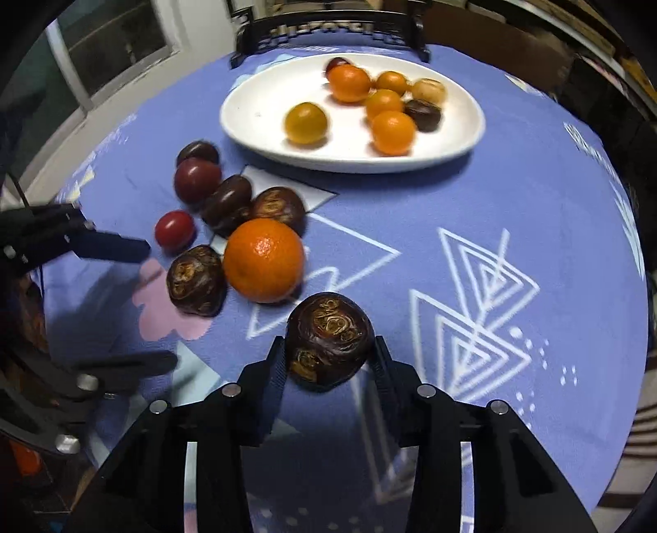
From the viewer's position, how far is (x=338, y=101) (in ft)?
0.729

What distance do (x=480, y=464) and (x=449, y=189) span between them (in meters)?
0.181

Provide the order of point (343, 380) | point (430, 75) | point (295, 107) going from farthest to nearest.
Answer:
1. point (430, 75)
2. point (295, 107)
3. point (343, 380)

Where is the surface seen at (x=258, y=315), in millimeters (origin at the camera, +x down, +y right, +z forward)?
(21, -41, 140)

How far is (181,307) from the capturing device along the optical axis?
13.2cm

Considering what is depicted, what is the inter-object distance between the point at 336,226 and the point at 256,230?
6.3 centimetres

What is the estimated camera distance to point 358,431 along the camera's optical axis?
0.111 metres

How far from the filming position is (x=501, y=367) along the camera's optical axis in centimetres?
11.7

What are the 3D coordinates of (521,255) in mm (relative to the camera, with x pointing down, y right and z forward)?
(-17, 139, 145)

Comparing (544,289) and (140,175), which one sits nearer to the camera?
(544,289)

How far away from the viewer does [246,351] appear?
5.18 inches

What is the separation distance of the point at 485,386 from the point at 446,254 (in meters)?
0.085

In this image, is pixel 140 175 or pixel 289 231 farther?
pixel 140 175

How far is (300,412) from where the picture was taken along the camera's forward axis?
0.117m

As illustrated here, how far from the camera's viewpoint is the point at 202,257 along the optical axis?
0.137 metres

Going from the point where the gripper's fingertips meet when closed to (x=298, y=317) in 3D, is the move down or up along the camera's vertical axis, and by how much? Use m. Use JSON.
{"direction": "up", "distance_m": 0.019}

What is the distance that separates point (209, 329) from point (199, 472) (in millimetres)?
106

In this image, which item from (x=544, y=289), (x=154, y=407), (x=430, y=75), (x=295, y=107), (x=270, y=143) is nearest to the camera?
(x=154, y=407)

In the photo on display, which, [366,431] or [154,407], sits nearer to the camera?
[154,407]

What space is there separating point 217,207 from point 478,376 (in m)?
0.184

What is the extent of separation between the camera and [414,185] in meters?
0.174

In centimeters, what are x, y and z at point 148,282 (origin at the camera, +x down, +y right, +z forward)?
(0.3, -13.6, 15.3)

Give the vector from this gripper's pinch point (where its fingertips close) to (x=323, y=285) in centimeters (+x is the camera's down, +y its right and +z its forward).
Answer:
(-3.3, -0.5, 1.7)

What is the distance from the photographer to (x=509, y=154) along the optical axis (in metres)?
0.190

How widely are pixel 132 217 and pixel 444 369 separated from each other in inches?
11.16

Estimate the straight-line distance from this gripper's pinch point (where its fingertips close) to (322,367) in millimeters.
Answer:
27

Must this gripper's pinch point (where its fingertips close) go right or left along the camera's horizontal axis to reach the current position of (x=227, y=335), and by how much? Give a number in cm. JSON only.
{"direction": "left", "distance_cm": 6.1}
